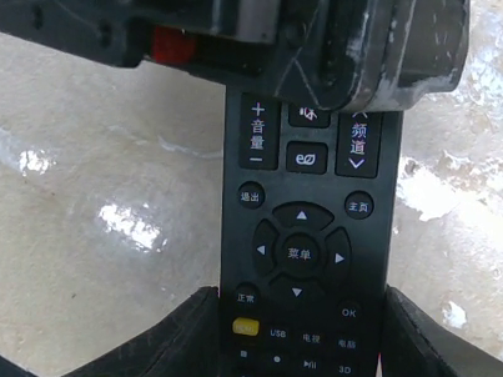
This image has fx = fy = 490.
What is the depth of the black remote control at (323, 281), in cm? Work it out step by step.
Real span ~ 4.4 cm
Endpoints: (221, 271), (385, 288)
Apparent span = sqrt((385 - 221)**2 + (288 - 271)**2) = 165 px
Distance = focal length * real span / apparent span = 490 * 4.4 / 165 = 13.1 cm
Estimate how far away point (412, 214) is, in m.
0.187
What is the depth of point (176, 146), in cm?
18.2
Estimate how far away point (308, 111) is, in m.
0.120
